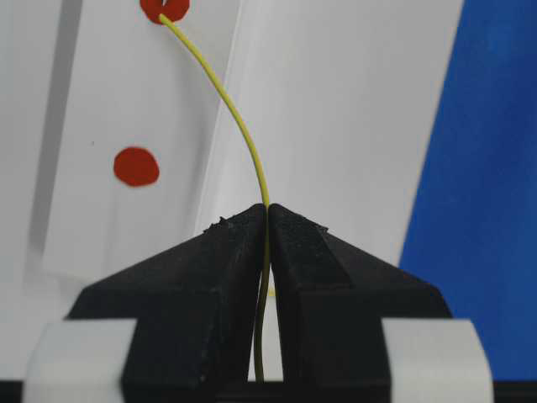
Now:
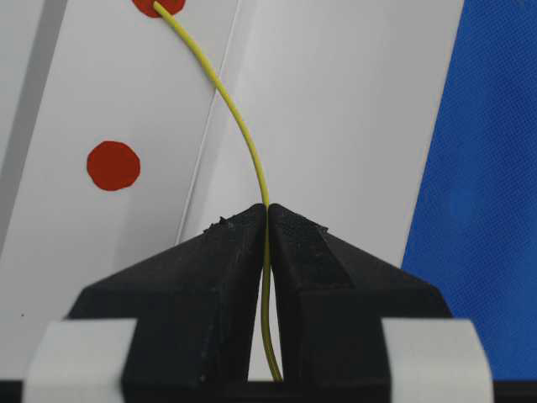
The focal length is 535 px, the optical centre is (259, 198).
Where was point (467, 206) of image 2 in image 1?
[497, 40]
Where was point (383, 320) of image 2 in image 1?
on the gripper
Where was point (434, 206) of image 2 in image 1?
[465, 41]
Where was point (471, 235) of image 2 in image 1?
[501, 69]
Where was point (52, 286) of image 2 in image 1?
[117, 114]
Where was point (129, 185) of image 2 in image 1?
[180, 18]
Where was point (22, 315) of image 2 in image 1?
[92, 141]
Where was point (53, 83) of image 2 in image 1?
out of view
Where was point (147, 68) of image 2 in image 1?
out of view
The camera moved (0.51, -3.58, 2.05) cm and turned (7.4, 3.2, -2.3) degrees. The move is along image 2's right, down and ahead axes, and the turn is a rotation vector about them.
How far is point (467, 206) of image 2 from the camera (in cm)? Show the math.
Match in image 1: (497, 40)
Lens distortion: small
Corrected for the turn = (497, 40) rotated by (-7.4, -3.2, 2.3) degrees = (461, 124)
Shift in y = 124 - 206 = -82 px
Pixels from centre = 124 - 198 = -74 px
Depth = (focal length * move down - pixels from centre * move ahead) / shift = (535 * (-3.58) - (-74) * 2.05) / (-82) = (-1915.3 - (-151.7)) / (-82) = -1763.6 / (-82) = 21.5 cm
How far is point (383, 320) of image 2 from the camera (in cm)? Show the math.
Match in image 1: it moves with the camera, so can't triangulate
Depth by eye ≈ 7.0 cm
